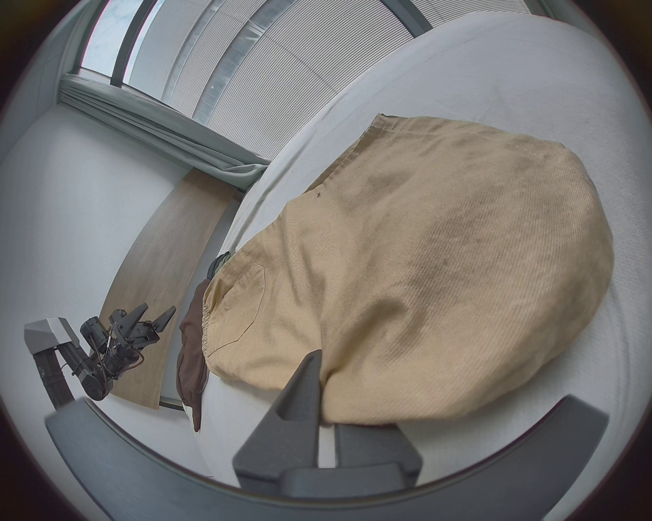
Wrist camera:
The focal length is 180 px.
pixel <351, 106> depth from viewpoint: 363 millimetres
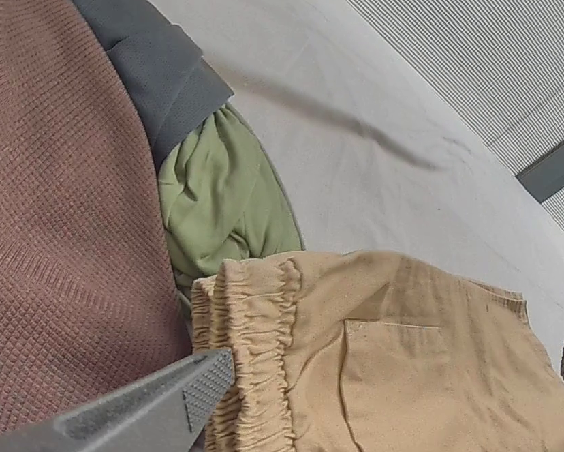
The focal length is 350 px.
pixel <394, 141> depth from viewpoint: 492 millimetres
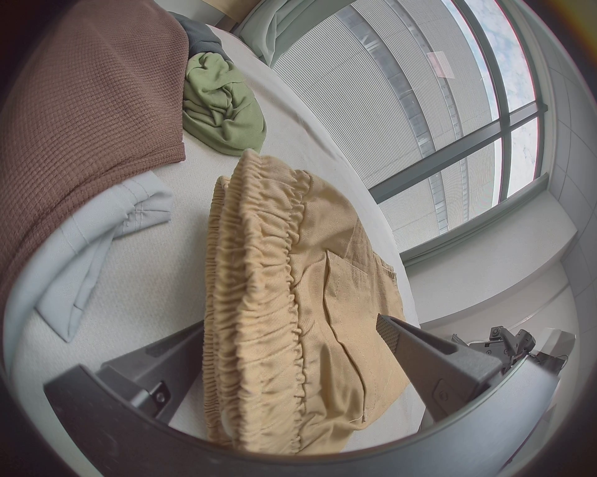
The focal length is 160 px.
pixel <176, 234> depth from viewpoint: 72 millimetres
